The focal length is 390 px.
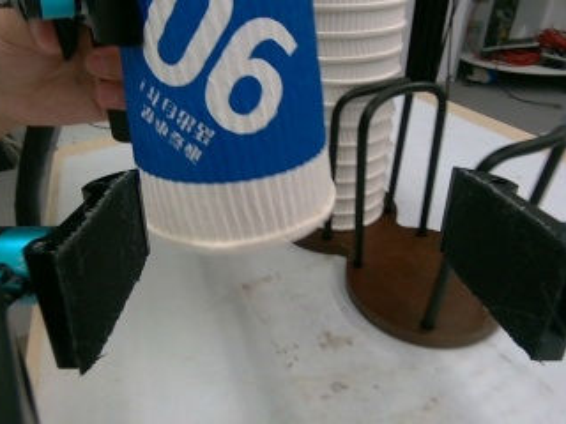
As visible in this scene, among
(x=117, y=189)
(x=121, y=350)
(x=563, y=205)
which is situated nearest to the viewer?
(x=117, y=189)

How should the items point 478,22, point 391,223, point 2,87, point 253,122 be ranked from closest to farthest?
point 253,122, point 2,87, point 391,223, point 478,22

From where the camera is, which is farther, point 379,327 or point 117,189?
point 379,327

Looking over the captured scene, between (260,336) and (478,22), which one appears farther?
(478,22)

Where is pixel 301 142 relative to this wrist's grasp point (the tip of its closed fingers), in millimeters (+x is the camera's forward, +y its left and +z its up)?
(8, -3, 28)

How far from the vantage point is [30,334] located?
256 mm

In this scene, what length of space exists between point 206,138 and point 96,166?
0.398 meters

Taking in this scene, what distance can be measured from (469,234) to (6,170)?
2.209 metres

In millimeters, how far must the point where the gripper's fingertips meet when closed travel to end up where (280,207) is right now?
13

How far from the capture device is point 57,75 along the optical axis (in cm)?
20.5

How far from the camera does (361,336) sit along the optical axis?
246 millimetres

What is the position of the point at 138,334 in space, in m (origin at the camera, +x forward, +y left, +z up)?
(0.251, 0.096, -0.082)

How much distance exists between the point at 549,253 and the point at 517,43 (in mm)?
3442

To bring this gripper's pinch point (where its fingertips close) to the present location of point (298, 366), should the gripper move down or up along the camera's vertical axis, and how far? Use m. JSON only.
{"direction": "down", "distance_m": 0.086}

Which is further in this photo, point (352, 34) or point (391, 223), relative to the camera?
point (391, 223)

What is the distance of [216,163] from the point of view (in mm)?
115

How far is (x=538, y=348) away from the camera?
0.078 meters

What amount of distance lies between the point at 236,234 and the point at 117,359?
0.552ft

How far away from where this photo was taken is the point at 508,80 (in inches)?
113.32

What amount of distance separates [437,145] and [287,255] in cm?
13.7

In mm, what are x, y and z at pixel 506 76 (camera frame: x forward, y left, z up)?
(2921, -1654, 1004)

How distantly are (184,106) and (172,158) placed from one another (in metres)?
0.016

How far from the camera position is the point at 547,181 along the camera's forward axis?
0.703ft

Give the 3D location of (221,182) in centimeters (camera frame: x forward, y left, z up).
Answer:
(11.7, 1.9, 0.9)

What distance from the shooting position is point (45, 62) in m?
0.191

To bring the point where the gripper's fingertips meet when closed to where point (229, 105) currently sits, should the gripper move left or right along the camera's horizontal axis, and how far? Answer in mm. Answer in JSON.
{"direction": "left", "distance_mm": 18}

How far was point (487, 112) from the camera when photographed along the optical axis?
2406 millimetres
